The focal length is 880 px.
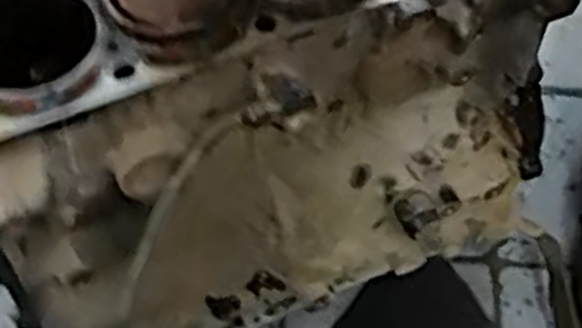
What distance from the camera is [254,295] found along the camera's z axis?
0.577m

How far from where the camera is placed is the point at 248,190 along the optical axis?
52.7 cm

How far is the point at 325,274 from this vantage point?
0.602 m

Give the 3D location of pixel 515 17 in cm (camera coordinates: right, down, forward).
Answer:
(12.9, -8.5, 50.6)

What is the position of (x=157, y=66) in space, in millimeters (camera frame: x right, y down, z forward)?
(-66, -48, 427)

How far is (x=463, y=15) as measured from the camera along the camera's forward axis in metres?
0.476

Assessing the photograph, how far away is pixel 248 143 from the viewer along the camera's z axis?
0.525 meters

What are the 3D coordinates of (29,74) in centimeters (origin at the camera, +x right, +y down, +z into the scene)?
(-15.5, -5.3, 50.7)

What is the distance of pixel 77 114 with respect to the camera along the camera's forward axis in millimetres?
416

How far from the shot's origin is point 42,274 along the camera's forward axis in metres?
0.501

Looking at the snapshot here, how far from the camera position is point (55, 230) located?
1.601ft

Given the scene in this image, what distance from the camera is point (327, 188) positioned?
548 mm
